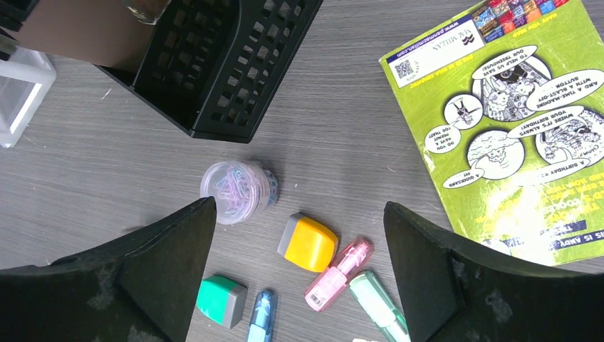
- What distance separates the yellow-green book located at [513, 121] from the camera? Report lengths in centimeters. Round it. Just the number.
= 22
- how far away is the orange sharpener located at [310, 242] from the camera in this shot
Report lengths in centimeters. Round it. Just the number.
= 29
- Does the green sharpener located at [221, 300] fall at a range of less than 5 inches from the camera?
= no
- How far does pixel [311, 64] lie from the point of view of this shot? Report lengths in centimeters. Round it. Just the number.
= 31
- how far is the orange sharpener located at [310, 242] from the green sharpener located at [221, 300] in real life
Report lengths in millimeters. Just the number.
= 126
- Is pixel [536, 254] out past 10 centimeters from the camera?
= yes
